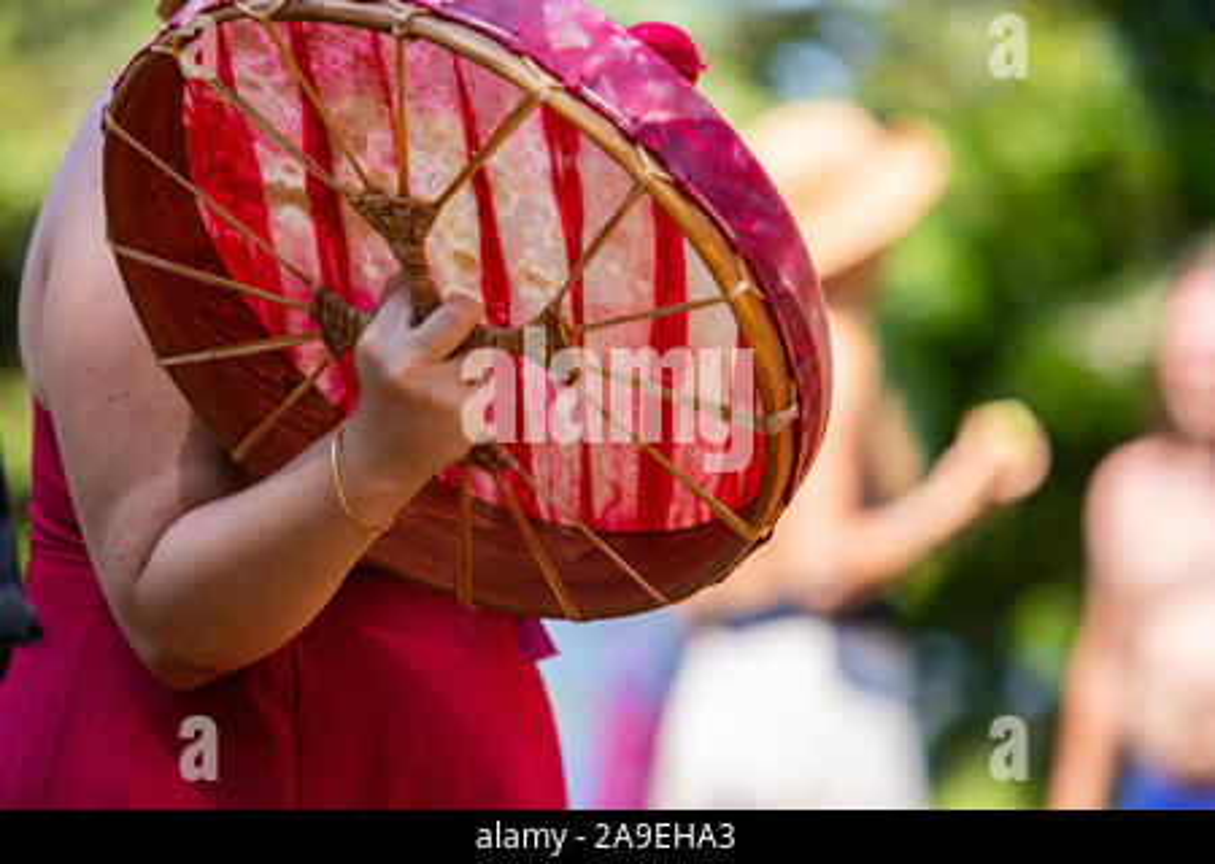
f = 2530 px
Compare the depth of the gold bracelet and the blurred person in background @ (843, 530); which is closer to the camera?
The gold bracelet.
Measure longest side of the gold bracelet. No need to be exact.
7 centimeters.
Quick one: is the blurred person in background @ (843, 530) under 27 centimeters wide?
No.
The straw hat @ (849, 176) width? No need to be exact.
31 centimeters.
What's the spatial distance between the gold bracelet @ (341, 495) and the blurred person in background @ (843, 530)? No need to be exact.
222 centimeters.
From this vantage point, how far off is the straw hat @ (849, 176)? No need to be exact.
391 centimeters.
